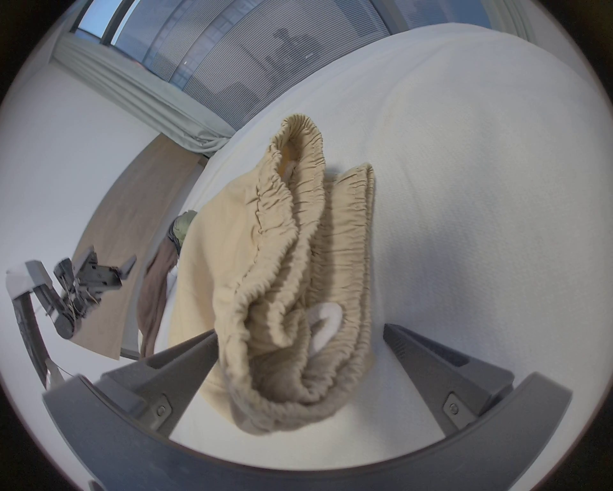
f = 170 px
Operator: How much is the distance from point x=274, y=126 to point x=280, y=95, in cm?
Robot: Approximately 92.2 cm.
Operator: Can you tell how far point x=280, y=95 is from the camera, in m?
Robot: 0.888 m from the camera.
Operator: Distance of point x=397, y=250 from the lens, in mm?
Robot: The depth is 81 mm.
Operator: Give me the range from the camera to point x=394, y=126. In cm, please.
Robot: Roughly 11.3 cm from the viewpoint.
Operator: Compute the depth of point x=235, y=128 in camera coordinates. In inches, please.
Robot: Point x=235, y=128 sits about 42.3 in away.
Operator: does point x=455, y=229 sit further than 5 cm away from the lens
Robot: yes
